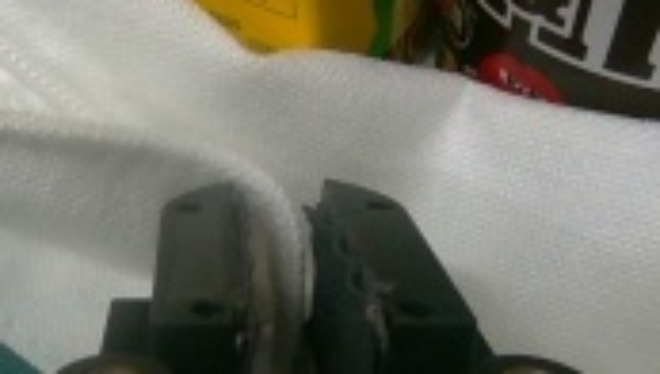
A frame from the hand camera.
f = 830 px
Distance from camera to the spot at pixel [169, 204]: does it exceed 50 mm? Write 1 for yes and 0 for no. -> 1
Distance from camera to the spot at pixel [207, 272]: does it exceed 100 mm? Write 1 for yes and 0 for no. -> 0
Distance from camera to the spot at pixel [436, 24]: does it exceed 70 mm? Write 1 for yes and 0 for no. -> 1
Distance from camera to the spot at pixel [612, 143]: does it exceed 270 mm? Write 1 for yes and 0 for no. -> 0
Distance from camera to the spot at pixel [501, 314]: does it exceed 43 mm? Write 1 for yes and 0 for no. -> 1
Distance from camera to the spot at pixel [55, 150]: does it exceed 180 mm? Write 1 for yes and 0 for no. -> 0
